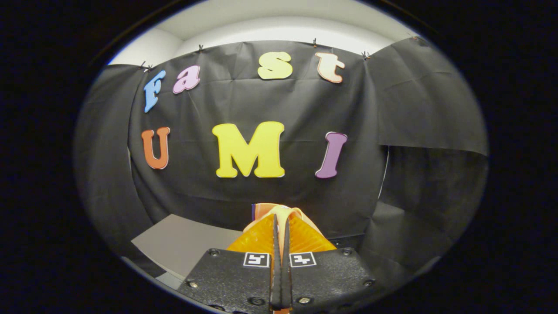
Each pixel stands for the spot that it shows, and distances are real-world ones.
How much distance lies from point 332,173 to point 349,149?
181mm

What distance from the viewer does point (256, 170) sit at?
68.8 cm

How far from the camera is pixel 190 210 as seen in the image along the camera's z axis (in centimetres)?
70.5

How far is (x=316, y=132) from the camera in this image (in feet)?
2.231

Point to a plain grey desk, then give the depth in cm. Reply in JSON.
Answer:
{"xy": [183, 244], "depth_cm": 26.3}

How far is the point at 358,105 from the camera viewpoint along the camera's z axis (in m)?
0.661

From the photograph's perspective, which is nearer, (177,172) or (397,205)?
(397,205)

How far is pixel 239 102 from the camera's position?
621 millimetres

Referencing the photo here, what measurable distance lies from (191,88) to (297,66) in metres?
0.621

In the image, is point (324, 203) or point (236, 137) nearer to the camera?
point (236, 137)

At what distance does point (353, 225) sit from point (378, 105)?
859 millimetres

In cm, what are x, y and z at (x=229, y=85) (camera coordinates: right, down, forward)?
(-27.9, -44.0, 59.8)

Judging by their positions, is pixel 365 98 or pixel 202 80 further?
pixel 365 98

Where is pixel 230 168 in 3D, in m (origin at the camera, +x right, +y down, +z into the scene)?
(-0.262, 0.057, 0.672)

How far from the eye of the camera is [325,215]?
0.790m

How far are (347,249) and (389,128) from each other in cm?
76.1

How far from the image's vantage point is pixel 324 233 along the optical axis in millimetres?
814

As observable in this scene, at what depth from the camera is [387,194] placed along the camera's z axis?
62.0cm
